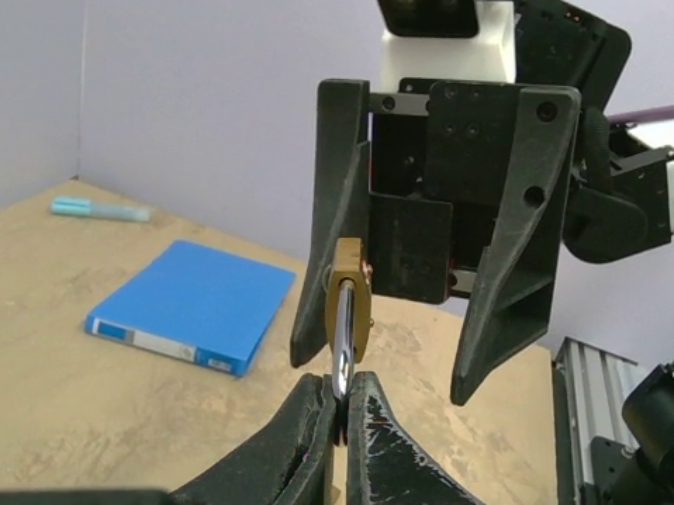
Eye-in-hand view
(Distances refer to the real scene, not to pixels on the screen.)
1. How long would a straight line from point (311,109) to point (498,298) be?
59.9 cm
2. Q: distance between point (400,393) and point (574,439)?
19.5 cm
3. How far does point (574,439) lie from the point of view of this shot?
62.1 cm
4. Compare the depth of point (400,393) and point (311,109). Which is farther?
point (311,109)
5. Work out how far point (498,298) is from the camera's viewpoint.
21.4 cm
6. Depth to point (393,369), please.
65.8 cm
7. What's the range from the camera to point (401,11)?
25.1 cm
